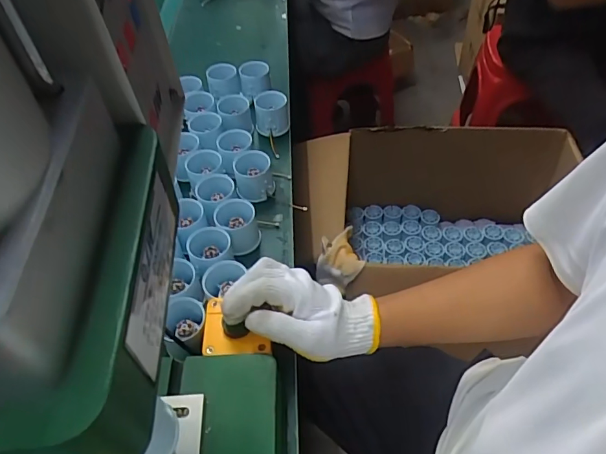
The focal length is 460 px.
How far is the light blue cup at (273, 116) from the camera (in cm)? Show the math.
Opposite edges: (273, 90), (273, 136)
Actual size ≈ 7.5 cm
Apparent size = 136 − 90 = 46 px
Distance from the camera = focal length × actual size ÷ apparent size = 460 × 7.5 ÷ 46 = 75.0 cm
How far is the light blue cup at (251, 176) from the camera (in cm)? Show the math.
Opposite edges: (253, 150), (253, 202)
Actual size ≈ 7.5 cm
Apparent size = 202 − 150 = 52 px
Distance from the camera = focal length × actual size ÷ apparent size = 460 × 7.5 ÷ 52 = 66.3 cm
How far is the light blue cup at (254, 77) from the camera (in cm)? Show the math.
Opposite edges: (252, 60), (252, 99)
Actual size ≈ 6.6 cm
Apparent size = 99 − 60 = 39 px
Distance from the camera = focal length × actual size ÷ apparent size = 460 × 6.6 ÷ 39 = 77.8 cm
